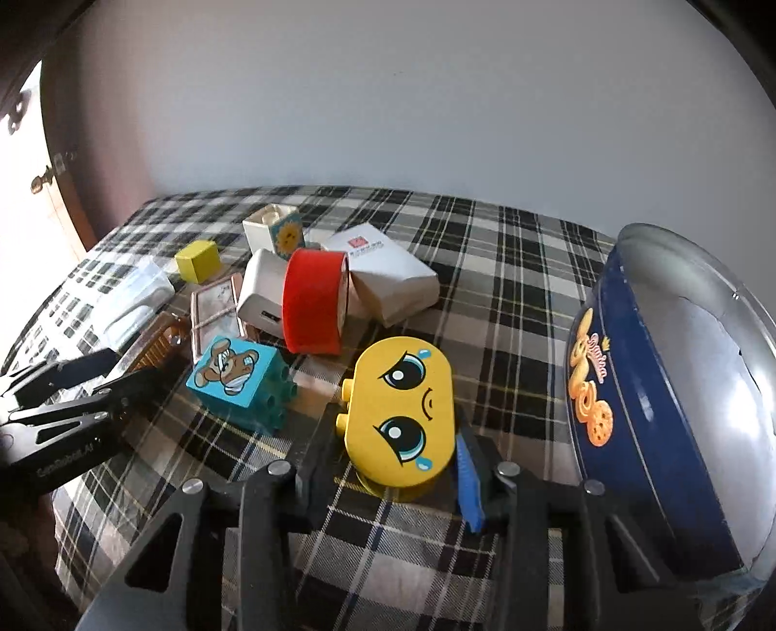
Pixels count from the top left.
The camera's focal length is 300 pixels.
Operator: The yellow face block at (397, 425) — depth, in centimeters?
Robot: about 9.7 centimeters
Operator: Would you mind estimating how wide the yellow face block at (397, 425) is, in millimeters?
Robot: about 37 millimeters
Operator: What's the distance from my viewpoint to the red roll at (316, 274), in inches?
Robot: about 5.0 inches
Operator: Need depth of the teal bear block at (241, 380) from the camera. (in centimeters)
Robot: about 11.3 centimeters
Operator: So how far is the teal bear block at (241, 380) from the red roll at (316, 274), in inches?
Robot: about 2.2 inches
